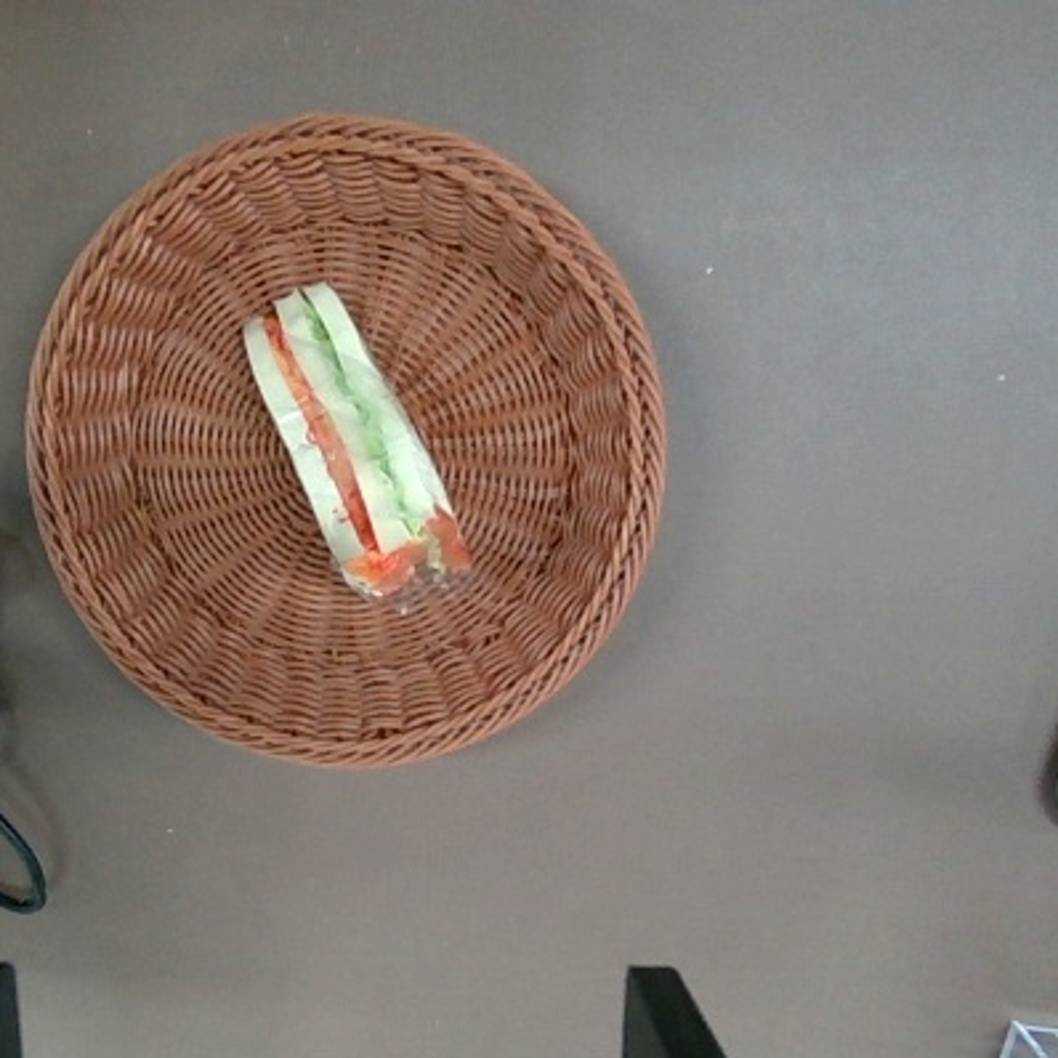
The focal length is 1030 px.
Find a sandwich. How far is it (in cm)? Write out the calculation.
Location: (354, 445)
Edge pixels: (295, 468), (407, 419)
Span in the image = √((407 − 295)² + (468 − 419)²) = 122 px
Real span ≈ 5.1 cm
Distance from the camera = focal length × real span ÷ span in the image = 1030 × 5.1 ÷ 122 = 43.1 cm
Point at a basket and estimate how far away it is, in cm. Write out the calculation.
Location: (120, 588)
Edge pixels: (308, 762), (383, 121)
Span in the image = √((383 − 308)² + (762 − 121)²) = 645 px
Real span ≈ 29.1 cm
Distance from the camera = focal length × real span ÷ span in the image = 1030 × 29.1 ÷ 645 = 46.5 cm
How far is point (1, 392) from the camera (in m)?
0.525
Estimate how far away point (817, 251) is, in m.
0.483
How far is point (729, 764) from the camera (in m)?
0.559
